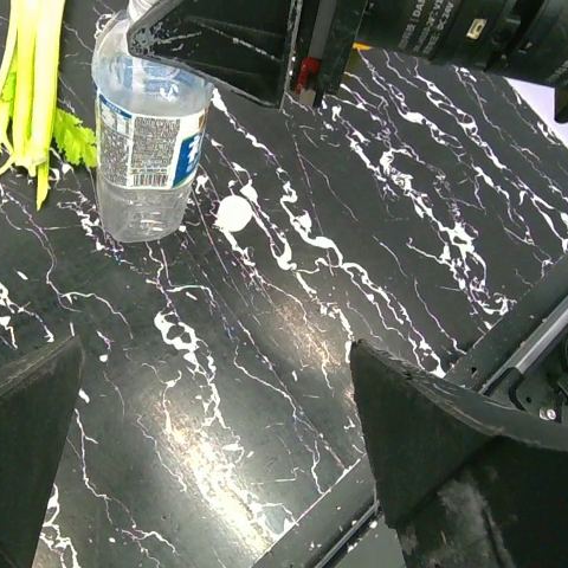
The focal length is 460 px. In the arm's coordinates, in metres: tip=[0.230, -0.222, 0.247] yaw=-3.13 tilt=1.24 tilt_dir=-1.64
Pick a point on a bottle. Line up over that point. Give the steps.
Bottle: pixel (153, 105)
Spot straight below the gripper: (144, 416)
Error right in the image ≈ -0.023 m
Error up in the image ≈ 0.138 m
Image right, in the arm's axes = (cos(yaw), sin(yaw)) = (cos(-3.13), sin(-3.13)) = (-1.000, -0.012)
Image up, in the arm's axes = (-sin(yaw), cos(yaw)) = (0.012, -1.000)
Move = error right × image right + error up × image up = -0.023 × (-1.000, -0.012) + 0.138 × (0.012, -1.000) = (0.025, -0.138) m
Goal = tip + move = (0.230, -0.222) + (0.025, -0.138) = (0.255, -0.360) m
Length of the move = √(0.025² + (-0.138)²) = 0.140 m
Already lined up (within 0.02 m)? 0.140 ≥ 0.02, so no
